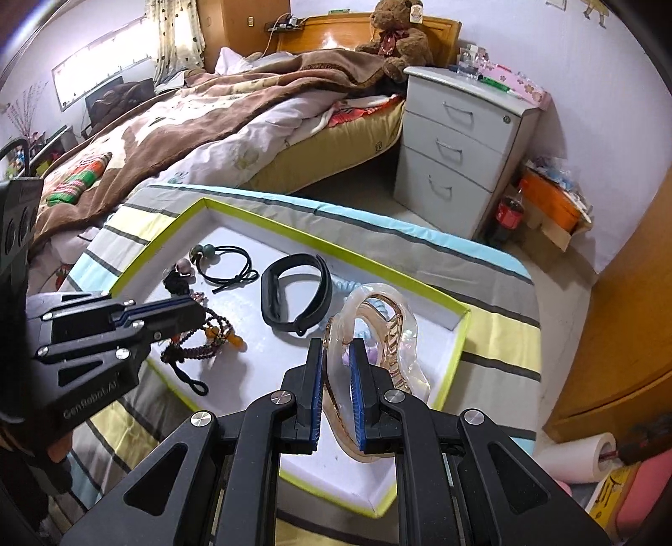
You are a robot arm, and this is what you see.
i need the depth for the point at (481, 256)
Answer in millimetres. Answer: 234 millimetres
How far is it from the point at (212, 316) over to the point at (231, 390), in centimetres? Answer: 5.8 centimetres
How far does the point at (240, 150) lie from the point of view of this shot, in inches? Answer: 20.1 inches
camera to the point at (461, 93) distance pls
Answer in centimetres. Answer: 53.4 centimetres
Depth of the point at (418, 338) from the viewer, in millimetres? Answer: 188 millimetres
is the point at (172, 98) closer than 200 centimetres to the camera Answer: yep
